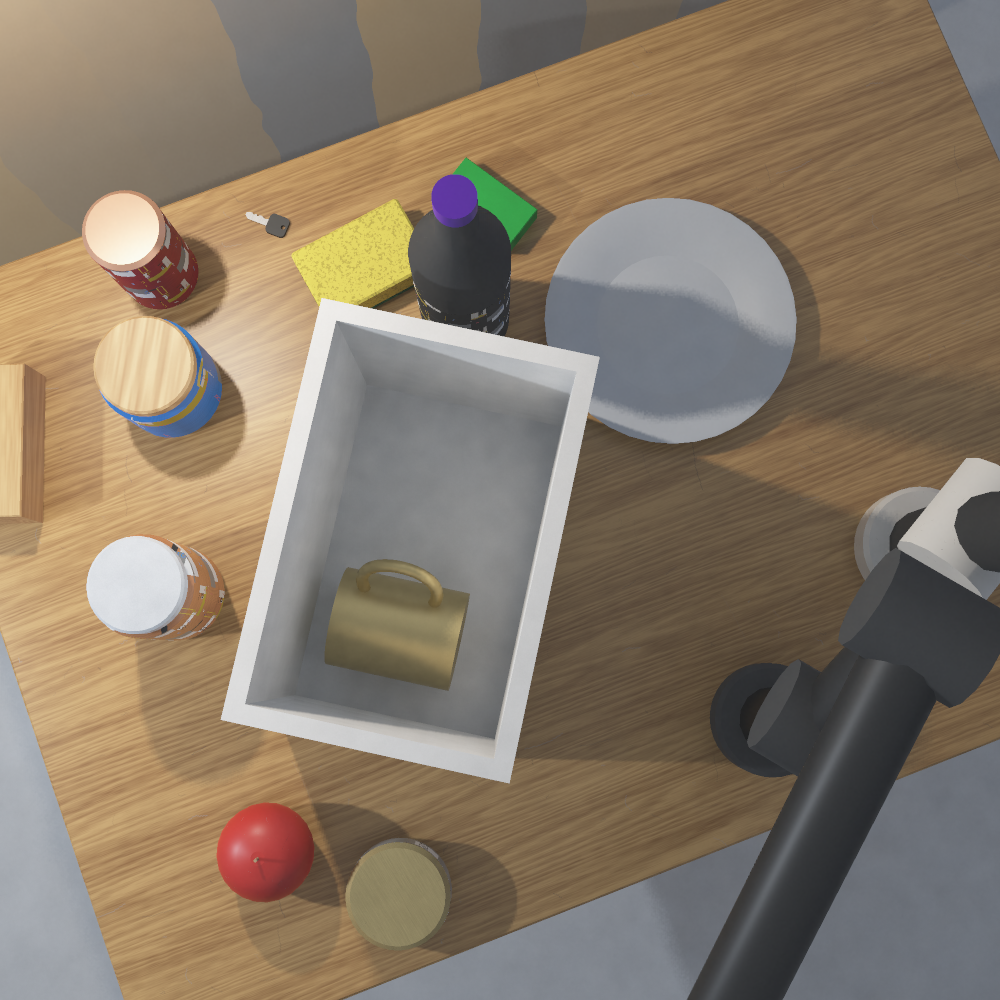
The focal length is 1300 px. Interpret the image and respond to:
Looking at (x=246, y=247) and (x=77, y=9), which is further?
(x=246, y=247)

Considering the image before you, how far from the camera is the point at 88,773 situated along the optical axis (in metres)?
1.09

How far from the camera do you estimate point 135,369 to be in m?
1.03

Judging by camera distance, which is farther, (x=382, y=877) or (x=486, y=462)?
(x=486, y=462)

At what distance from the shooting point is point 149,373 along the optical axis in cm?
103.0

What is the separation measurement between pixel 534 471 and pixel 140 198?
391mm

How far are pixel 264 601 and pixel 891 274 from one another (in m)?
0.63

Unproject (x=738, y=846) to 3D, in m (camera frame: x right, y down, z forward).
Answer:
(0.312, 0.453, 1.695)

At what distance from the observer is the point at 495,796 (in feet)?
3.57

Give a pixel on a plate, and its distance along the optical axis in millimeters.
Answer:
(674,318), 1133 millimeters

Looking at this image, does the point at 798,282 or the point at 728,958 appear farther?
the point at 798,282

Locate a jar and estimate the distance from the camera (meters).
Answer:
(154, 588), 0.972 meters

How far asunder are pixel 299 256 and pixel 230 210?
0.306 feet

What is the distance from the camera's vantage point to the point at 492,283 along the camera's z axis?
0.94 meters

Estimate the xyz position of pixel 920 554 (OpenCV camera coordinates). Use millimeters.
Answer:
(310, 40, 956)

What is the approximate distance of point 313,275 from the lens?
1.10 meters

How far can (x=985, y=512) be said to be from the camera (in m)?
0.90

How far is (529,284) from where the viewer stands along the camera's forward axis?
3.741 ft

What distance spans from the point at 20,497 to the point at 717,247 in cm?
62.7
